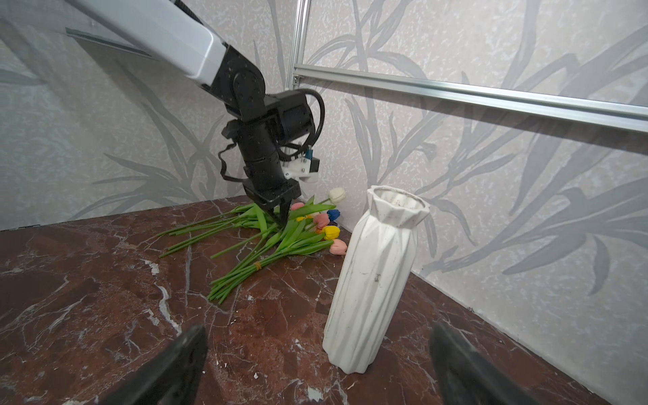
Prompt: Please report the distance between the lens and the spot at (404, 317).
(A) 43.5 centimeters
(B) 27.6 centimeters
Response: A

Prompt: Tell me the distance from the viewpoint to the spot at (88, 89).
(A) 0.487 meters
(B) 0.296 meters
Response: A

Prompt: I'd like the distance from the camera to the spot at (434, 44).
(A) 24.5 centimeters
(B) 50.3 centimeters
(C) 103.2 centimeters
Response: B

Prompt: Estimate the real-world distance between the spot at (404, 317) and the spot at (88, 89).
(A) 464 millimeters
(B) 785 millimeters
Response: B

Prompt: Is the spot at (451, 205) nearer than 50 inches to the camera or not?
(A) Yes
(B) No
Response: A

